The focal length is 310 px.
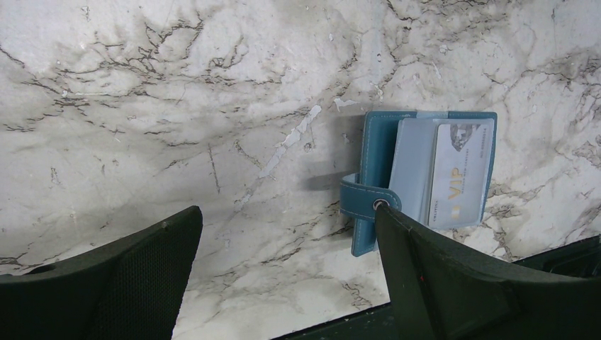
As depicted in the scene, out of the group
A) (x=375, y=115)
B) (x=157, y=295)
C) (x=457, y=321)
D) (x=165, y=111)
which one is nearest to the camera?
(x=457, y=321)

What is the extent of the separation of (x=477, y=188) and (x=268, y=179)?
18.6cm

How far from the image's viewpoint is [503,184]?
0.985 feet

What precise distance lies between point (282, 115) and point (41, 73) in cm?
12.9

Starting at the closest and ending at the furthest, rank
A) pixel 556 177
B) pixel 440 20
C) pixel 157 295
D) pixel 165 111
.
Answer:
pixel 157 295 → pixel 165 111 → pixel 440 20 → pixel 556 177

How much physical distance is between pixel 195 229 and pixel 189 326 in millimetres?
112

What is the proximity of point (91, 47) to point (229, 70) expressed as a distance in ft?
0.232

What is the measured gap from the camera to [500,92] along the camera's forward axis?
0.273m

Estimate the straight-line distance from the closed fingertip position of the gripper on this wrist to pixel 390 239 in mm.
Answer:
49

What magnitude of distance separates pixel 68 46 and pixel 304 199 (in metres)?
0.161

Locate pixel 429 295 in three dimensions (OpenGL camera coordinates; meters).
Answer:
(0.037, -0.035, -0.089)

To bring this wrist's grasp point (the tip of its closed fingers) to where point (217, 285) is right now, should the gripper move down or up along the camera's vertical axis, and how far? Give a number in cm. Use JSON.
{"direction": "down", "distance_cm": 5.9}

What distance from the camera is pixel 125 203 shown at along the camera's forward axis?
0.587 feet

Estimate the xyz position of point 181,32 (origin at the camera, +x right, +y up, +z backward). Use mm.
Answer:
(-69, 80, -172)

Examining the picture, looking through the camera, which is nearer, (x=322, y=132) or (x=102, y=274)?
(x=102, y=274)

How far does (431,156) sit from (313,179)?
97mm

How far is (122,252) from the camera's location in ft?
0.284

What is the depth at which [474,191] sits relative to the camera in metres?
0.267

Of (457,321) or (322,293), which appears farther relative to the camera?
(322,293)

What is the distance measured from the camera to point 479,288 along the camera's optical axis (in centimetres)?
6.4

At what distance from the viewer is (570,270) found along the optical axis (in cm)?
36.9

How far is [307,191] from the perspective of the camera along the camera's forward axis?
222mm

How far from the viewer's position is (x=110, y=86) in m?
0.165

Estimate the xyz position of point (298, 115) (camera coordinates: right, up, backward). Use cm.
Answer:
(-0.3, 4.0, -20.8)

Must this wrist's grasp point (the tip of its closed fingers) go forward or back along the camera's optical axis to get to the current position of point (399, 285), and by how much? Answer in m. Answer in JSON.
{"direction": "back", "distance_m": 0.033}

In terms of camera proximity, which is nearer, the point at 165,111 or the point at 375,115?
the point at 165,111

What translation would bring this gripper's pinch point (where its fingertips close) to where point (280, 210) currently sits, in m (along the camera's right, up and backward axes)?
(-0.009, -0.007, -0.067)
